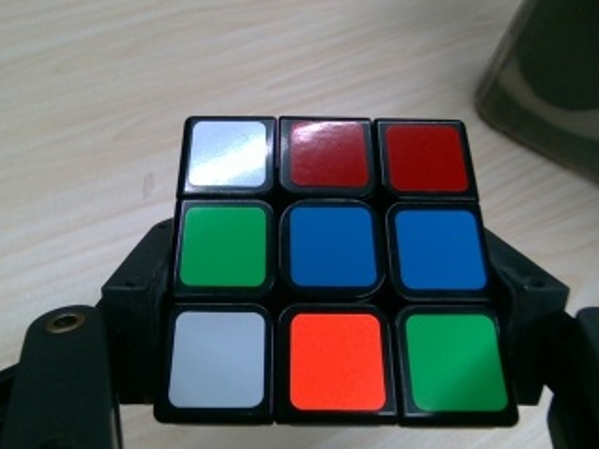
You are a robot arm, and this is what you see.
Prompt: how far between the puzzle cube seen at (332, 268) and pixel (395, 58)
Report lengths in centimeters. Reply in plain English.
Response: A string stretched from the puzzle cube seen at (332, 268) to pixel (395, 58) would measure 25.5 cm.

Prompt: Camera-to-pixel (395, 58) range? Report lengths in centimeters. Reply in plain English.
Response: Along the camera's viewing axis, pixel (395, 58) is 28.9 cm out.

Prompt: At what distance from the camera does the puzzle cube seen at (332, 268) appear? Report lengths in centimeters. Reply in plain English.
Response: The estimated depth of the puzzle cube seen at (332, 268) from the camera is 7.6 cm.

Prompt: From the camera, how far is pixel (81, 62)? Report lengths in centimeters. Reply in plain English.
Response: In this image, the depth of pixel (81, 62) is roughly 25.9 cm.

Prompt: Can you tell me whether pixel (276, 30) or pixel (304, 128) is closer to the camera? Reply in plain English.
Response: In the depth comparison of pixel (276, 30) and pixel (304, 128), the closer one is pixel (304, 128).

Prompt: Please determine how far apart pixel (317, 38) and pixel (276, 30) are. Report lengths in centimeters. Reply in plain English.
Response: The distance from pixel (317, 38) to pixel (276, 30) is 3.0 cm.

